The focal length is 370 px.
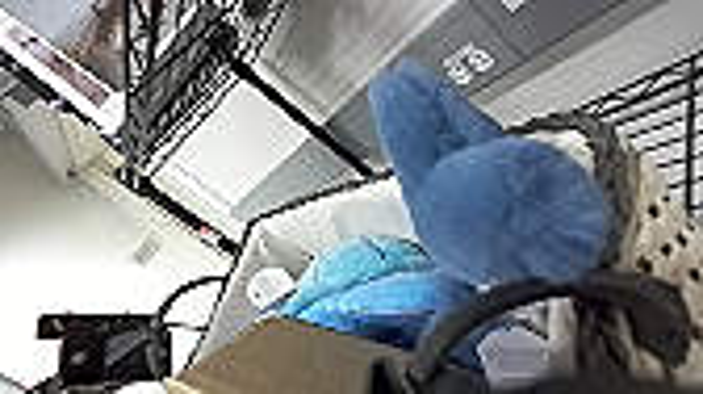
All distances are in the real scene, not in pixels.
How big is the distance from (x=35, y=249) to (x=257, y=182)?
194.9 centimetres

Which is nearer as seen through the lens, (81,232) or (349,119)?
(349,119)

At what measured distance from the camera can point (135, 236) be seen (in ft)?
8.236

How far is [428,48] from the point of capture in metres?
0.547

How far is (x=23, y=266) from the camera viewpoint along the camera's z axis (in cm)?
220.9

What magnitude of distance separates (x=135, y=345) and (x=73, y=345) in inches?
2.27

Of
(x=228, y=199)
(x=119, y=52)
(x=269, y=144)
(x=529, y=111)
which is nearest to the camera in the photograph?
(x=119, y=52)

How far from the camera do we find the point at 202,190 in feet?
5.093

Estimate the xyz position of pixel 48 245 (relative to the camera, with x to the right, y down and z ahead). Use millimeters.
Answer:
(-1841, 282, 2278)

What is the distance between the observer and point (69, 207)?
2.360 metres

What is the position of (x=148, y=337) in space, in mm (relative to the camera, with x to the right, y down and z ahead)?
(-182, 130, 344)

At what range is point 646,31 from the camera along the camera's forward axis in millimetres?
443

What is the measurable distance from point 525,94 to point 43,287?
2.787 metres

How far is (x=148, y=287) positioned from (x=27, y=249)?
0.727m

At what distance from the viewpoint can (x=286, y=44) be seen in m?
0.733

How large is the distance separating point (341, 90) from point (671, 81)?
0.523 meters

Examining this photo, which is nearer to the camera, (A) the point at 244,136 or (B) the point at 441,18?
(B) the point at 441,18

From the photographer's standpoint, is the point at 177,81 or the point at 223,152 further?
the point at 223,152

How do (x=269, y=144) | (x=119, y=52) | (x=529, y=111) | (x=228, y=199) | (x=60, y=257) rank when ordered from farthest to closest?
(x=60, y=257), (x=228, y=199), (x=269, y=144), (x=529, y=111), (x=119, y=52)

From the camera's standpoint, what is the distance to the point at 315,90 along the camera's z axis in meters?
0.796

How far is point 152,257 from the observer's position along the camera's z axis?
253.3 cm

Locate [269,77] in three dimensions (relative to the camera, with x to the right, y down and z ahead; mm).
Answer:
(-163, -280, 833)

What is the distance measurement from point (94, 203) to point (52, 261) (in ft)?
1.407
